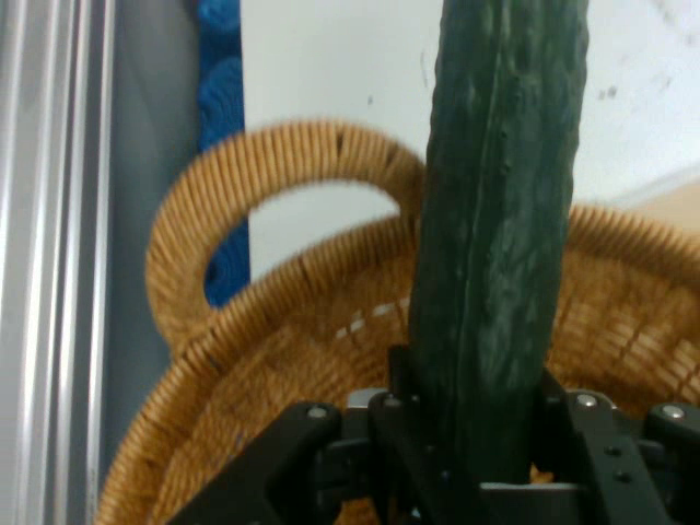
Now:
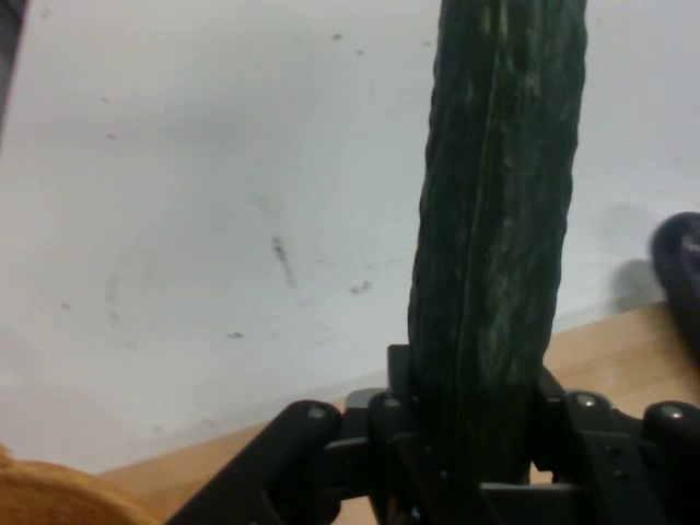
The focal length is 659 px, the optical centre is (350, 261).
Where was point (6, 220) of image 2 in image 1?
[267, 27]
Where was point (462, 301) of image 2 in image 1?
moved
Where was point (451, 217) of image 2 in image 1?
moved
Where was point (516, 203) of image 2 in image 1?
moved
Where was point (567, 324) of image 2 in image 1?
out of view
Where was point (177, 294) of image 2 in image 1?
hidden
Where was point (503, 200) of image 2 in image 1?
moved
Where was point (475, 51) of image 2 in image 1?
moved
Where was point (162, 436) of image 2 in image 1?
hidden
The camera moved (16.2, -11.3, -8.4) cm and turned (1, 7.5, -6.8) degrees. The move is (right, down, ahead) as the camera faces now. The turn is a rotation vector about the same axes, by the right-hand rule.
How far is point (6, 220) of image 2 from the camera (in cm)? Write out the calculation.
Match in image 1: (267, 27)
Lens distortion: small
With the camera's turn undone = (267, 27) rotated by (-1, -7.5, 6.8) degrees = (207, 21)
Shift in x = 207 - 6 = 201 px
Pixels from centre = 207 - 350 = -143 px
Depth = (focal length * move right - pixels from centre * move ahead) / shift = (659 * 16.2 - (-143) * (-8.4)) / 201 = (10675.8 - 1201.2) / 201 = 9474.6 / 201 = 47.1 cm
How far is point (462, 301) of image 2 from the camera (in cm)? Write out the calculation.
Match in image 1: it moved, so can't triangulate
Depth by eye: about 13.6 cm
